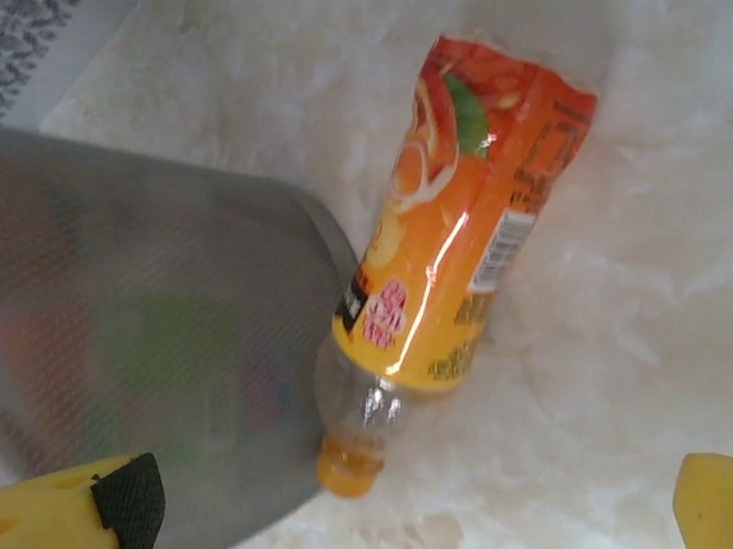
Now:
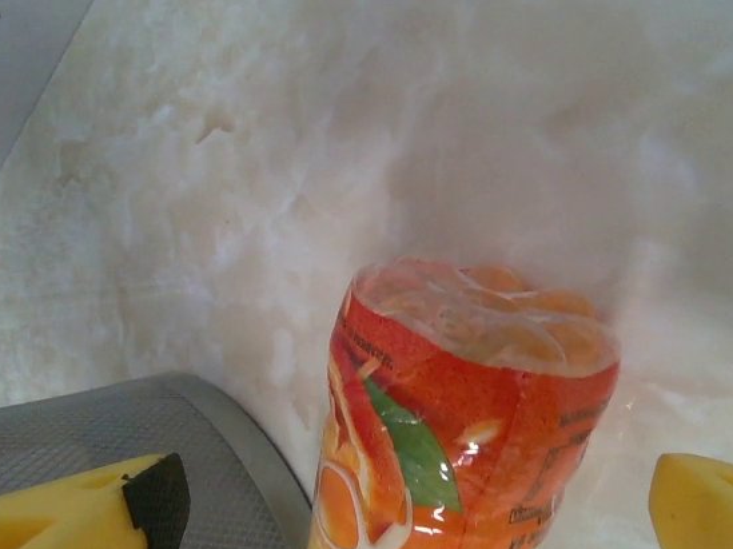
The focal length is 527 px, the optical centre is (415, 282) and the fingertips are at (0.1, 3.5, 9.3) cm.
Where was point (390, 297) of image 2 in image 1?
[464, 37]
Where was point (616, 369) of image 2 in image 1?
[594, 101]
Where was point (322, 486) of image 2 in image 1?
[400, 162]
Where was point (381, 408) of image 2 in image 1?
[451, 88]
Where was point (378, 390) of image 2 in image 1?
[451, 78]
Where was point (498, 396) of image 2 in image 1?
[521, 77]
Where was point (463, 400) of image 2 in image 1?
[500, 78]
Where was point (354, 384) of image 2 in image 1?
[436, 81]
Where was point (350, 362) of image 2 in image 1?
[435, 71]
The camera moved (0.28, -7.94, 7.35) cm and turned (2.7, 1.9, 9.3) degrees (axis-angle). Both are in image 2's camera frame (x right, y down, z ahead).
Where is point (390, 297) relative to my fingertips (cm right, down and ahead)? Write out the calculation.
Match in image 1: (464, 37)
Lens distortion: small
Corrected for the turn = (464, 37) rotated by (-2.7, -1.9, -9.3) degrees = (408, 64)
Disparity in y = 64 - 297 = -233 px
Pixels from centre = 64 - 282 = -218 px
Depth = (focal length * move down - pixels from centre * move ahead) / disparity = (527 * (-7.94) - (-218) * 7.35) / (-233) = (-4184.38 - (-1602.3)) / (-233) = -2582.08 / (-233) = 11.1 cm
Right of the camera = (x - centre x) * depth / focal length = (390 - 415) * 11.1 / 527 = -0.5 cm
Down from the camera = (y - centre y) * depth / focal length = (297 - 282) * 11.1 / 527 = 0.3 cm
Offset = (right, down, depth) - fingertips = (-0.5, 0.3, 11.1) - (0.1, 3.5, 9.3) = (-0.6, -3.2, 1.8) cm
Would closing now pinch that exact spot? no
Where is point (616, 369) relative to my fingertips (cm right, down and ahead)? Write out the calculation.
Match in image 1: (594, 101)
Lens distortion: small
Corrected for the turn = (594, 101) rotated by (-2.7, -1.9, -9.3) degrees = (543, 106)
Disparity in y = 106 - 369 = -263 px
Pixels from centre = 106 - 282 = -176 px
Depth = (focal length * move down - pixels from centre * move ahead) / disparity = (527 * (-7.94) - (-176) * 7.35) / (-263) = (-4184.38 - (-1293.6)) / (-263) = -2890.78 / (-263) = 11.0 cm
Right of the camera = (x - centre x) * depth / focal length = (616 - 415) * 11.0 / 527 = 4.2 cm
Down from the camera = (y - centre y) * depth / focal length = (369 - 282) * 11.0 / 527 = 1.8 cm
Offset = (right, down, depth) - fingertips = (4.2, 1.8, 11.0) - (0.1, 3.5, 9.3) = (4.1, -1.7, 1.7) cm
Would closing now pinch that exact spot? no
